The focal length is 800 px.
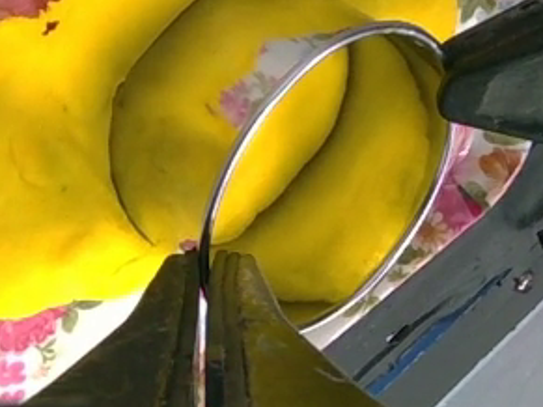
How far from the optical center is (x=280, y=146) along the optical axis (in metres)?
0.169

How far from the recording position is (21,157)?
0.454 feet

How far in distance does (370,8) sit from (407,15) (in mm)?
14

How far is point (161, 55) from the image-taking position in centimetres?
14.7

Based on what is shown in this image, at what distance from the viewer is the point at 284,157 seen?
17.1 centimetres

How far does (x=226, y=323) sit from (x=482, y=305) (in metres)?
0.261

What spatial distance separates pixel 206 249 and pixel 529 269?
25.3 centimetres

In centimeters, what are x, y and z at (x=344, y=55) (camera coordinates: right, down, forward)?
(1.5, -3.1, 16.8)

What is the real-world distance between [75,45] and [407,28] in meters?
0.061

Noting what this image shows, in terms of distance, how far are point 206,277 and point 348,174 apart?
0.191 ft

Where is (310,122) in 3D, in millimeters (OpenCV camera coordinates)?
(8, -17, 171)

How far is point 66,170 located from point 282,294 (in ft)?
0.184

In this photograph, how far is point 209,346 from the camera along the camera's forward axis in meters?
0.098

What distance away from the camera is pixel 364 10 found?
0.172 m

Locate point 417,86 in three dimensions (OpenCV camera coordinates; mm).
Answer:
(30, -25, 170)

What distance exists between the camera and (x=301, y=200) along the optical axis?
17.9cm

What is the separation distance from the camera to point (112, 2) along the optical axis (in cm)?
13.5

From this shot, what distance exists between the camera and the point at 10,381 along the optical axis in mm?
181
